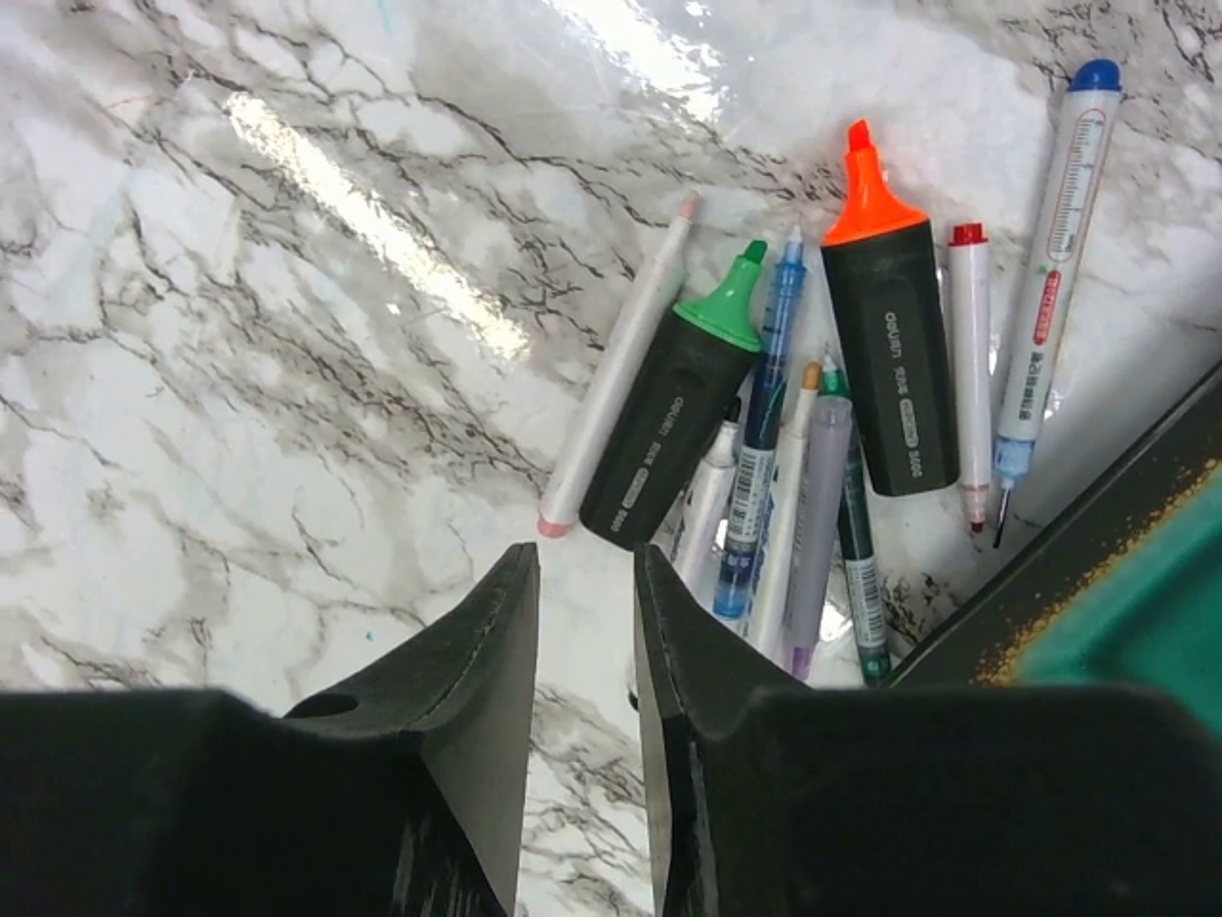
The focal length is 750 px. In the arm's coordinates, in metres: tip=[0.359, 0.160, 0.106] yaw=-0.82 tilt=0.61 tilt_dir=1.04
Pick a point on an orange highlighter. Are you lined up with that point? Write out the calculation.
Orange highlighter: pixel (881, 266)
Where the gripper would land if it went straight down: (644, 457)
Gap right in the image ≈ 0.062 m
Gap up in the image ≈ 0.054 m
Image right, in the arm's axes = (cos(yaw), sin(yaw)) = (cos(-0.82), sin(-0.82)) = (0.682, -0.731)
Image up, in the arm's axes = (-sin(yaw), cos(yaw)) = (0.731, 0.682)
Move = gap right × image right + gap up × image up = 0.062 × (0.682, -0.731) + 0.054 × (0.731, 0.682) = (0.082, -0.008) m
Goal = tip + move = (0.359, 0.160) + (0.082, -0.008) = (0.441, 0.152) m
Distance to move = √(0.082² + (-0.008)²) = 0.082 m
Lined up (within 0.02 m)? 0.082 ≥ 0.02, so no
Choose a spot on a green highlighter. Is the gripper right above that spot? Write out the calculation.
Green highlighter: pixel (701, 354)
Where the gripper would land if it went straight down: (644, 457)
Gap right in the image ≈ 0.017 m
Gap up in the image ≈ 0.031 m
Image right, in the arm's axes = (cos(yaw), sin(yaw)) = (cos(-0.82), sin(-0.82)) = (0.682, -0.731)
Image up, in the arm's axes = (-sin(yaw), cos(yaw)) = (0.731, 0.682)
Move = gap right × image right + gap up × image up = 0.017 × (0.682, -0.731) + 0.031 × (0.731, 0.682) = (0.034, 0.009) m
Goal = tip + move = (0.359, 0.160) + (0.034, 0.009) = (0.393, 0.169) m
Distance to move = √(0.034² + 0.009²) = 0.035 m
Lined up (within 0.02 m)? 0.035 ≥ 0.02, so no
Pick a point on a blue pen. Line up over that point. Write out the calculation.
Blue pen: pixel (732, 602)
Where the gripper would land if it went straight down: (644, 457)
Gap right in the image ≈ 0.027 m
Gap up in the image ≈ -0.047 m
Image right, in the arm's axes = (cos(yaw), sin(yaw)) = (cos(-0.82), sin(-0.82)) = (0.682, -0.731)
Image up, in the arm's axes = (-sin(yaw), cos(yaw)) = (0.731, 0.682)
Move = gap right × image right + gap up × image up = 0.027 × (0.682, -0.731) + (-0.047) × (0.731, 0.682) = (-0.016, -0.052) m
Goal = tip + move = (0.359, 0.160) + (-0.016, -0.052) = (0.343, 0.108) m
Distance to move = √((-0.016)² + (-0.052)²) = 0.054 m
Lined up before moving (within 0.02 m)? 0.054 ≥ 0.02, so no
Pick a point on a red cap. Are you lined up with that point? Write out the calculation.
Red cap: pixel (969, 234)
Where the gripper would land if it went straight down: (644, 457)
Gap right in the image ≈ 0.083 m
Gap up in the image ≈ 0.063 m
Image right, in the arm's axes = (cos(yaw), sin(yaw)) = (cos(-0.82), sin(-0.82)) = (0.682, -0.731)
Image up, in the arm's axes = (-sin(yaw), cos(yaw)) = (0.731, 0.682)
Move = gap right × image right + gap up × image up = 0.083 × (0.682, -0.731) + 0.063 × (0.731, 0.682) = (0.103, -0.018) m
Goal = tip + move = (0.359, 0.160) + (0.103, -0.018) = (0.462, 0.142) m
Distance to move = √(0.103² + (-0.018)²) = 0.105 m
Lined up (within 0.02 m)? 0.105 ≥ 0.02, so no
